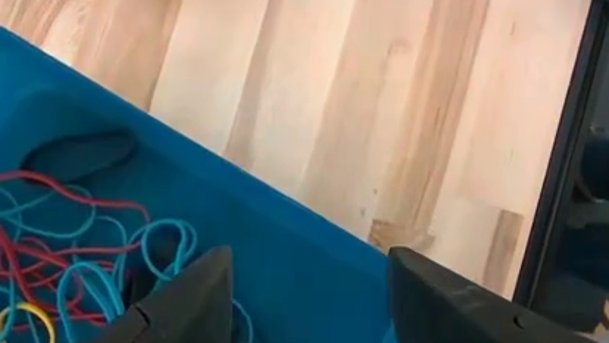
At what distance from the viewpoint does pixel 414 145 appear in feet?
0.905

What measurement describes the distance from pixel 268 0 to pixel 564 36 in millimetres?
180

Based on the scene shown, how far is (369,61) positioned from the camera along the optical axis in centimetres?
27.1

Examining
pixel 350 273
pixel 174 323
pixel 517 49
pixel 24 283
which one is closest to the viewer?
pixel 174 323

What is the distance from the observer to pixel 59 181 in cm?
22.7

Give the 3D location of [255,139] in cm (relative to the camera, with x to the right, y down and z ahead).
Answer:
(-2.7, -1.7, 25.6)

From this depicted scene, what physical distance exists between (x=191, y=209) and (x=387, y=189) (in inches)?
4.29

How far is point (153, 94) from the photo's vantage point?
24.4 cm

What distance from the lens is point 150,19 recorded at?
0.244m

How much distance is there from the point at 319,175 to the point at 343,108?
0.130ft

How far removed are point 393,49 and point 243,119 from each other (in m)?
0.094

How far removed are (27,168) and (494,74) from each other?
0.261 m

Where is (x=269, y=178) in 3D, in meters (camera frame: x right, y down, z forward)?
(-0.019, 0.004, 0.257)

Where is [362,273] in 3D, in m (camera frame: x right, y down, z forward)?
(0.032, 0.057, 0.267)

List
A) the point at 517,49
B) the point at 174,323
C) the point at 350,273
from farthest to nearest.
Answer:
the point at 517,49
the point at 350,273
the point at 174,323

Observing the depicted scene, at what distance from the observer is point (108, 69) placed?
0.784 feet

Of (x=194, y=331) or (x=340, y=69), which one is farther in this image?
(x=340, y=69)

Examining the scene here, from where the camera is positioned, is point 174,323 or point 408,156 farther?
point 408,156

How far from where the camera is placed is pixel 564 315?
4.024 feet

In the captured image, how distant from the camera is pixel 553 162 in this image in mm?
295

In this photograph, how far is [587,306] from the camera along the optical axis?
4.070 feet

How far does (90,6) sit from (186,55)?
0.054 m
